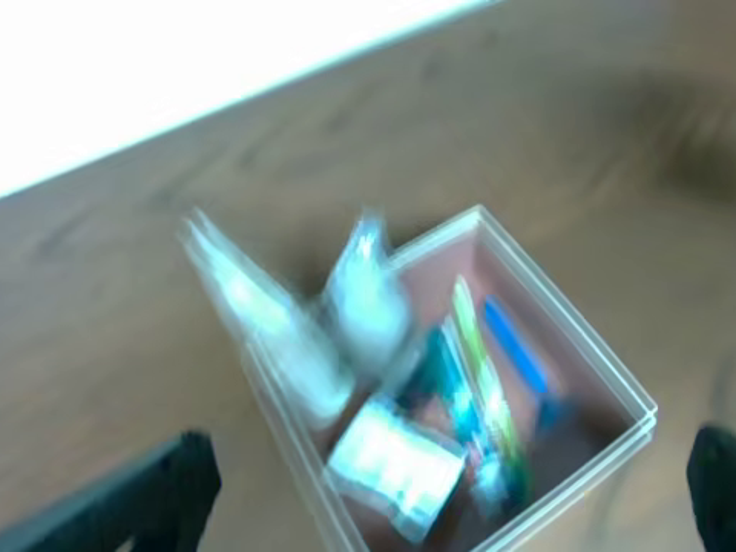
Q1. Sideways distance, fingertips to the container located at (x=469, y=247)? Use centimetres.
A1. right 2.4 cm

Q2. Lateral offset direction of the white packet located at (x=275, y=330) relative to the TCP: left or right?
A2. left

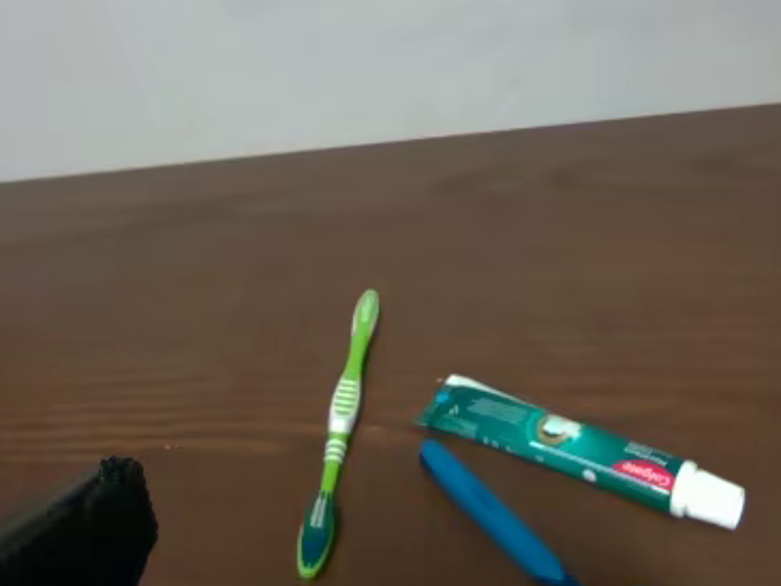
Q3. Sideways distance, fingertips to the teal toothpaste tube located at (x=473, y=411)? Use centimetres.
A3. right 0.5 cm

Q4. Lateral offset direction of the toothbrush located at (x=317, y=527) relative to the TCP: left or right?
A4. left

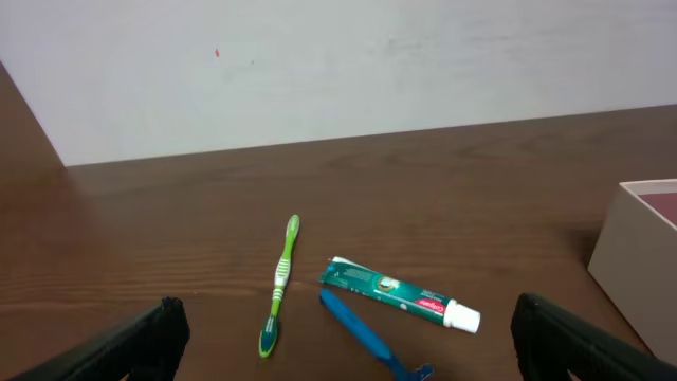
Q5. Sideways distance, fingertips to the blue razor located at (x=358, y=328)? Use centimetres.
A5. right 1.4 cm

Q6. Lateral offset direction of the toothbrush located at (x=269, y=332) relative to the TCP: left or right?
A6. left

